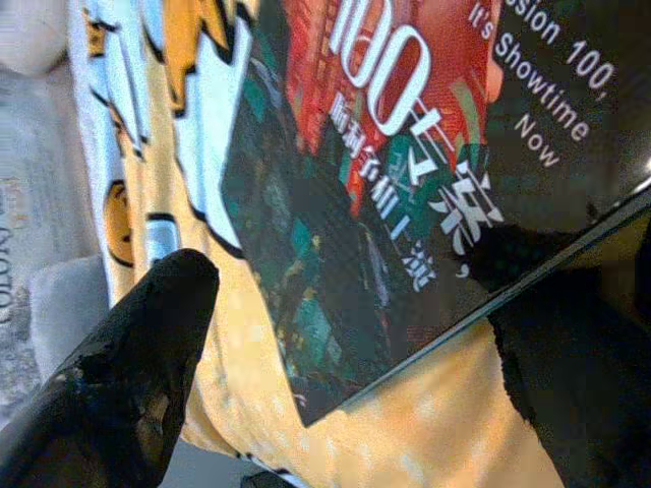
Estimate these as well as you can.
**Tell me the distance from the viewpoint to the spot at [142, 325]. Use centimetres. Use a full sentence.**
Relative to the camera, the spot at [142, 325] sits at a depth of 7.0cm.

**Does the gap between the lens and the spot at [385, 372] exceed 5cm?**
yes

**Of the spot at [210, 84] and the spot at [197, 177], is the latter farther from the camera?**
yes

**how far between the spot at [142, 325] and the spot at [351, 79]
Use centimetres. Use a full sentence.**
The estimated distance from the spot at [351, 79] to the spot at [142, 325] is 8.0cm.

